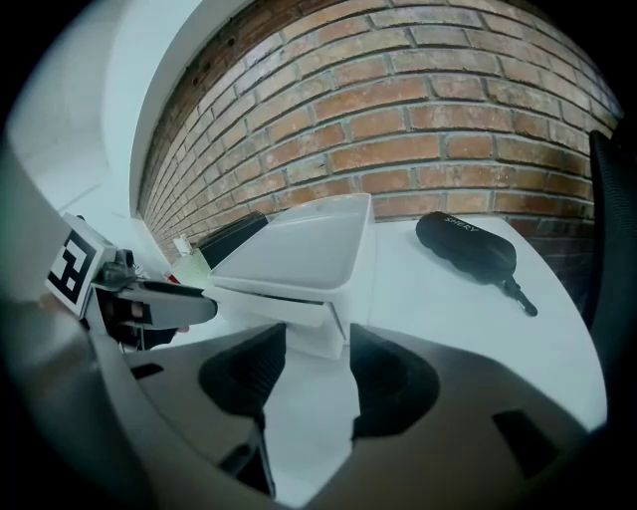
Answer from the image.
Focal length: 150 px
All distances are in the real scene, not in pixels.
the point at (397, 251) distance from the point at (388, 328): 14.1 centimeters
the point at (402, 252) depth: 23.1 centimeters
the point at (214, 200) depth value: 51.9 centimeters
greater camera distance (the point at (370, 134), the point at (210, 174)): the point at (210, 174)
real distance the point at (402, 252) to the point at (210, 174): 65.1 centimeters
the point at (388, 328) distance to camera: 14.1 centimeters
